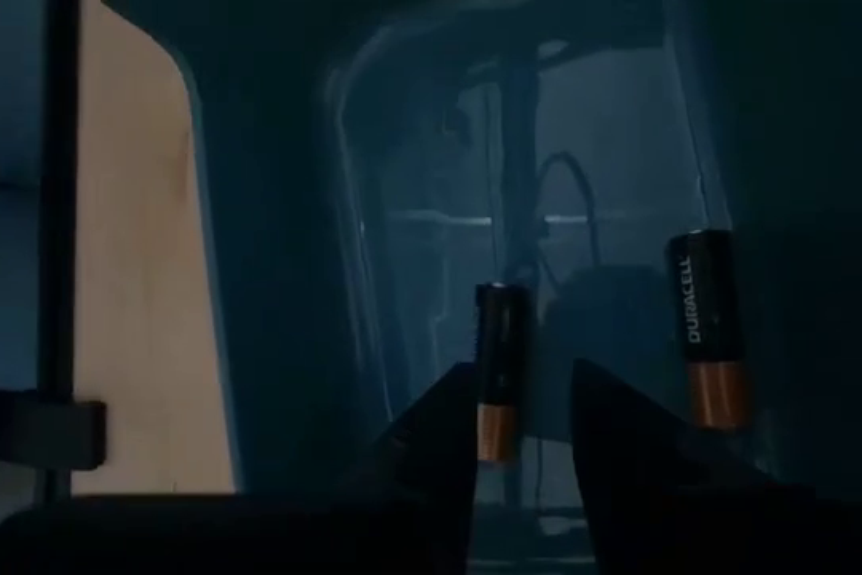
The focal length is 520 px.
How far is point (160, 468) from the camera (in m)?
0.19
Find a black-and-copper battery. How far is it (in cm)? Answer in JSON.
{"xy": [701, 264], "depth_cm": 13.3}
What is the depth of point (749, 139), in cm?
12.6
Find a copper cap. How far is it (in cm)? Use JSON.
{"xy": [719, 388], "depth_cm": 13.1}
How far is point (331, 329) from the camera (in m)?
0.16
